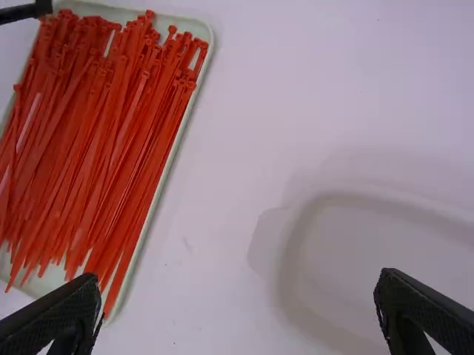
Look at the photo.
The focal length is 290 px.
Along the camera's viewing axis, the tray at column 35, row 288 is 0.350 metres out.
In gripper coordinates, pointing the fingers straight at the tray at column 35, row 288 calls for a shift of 0.249 metres left and 0.198 metres down.
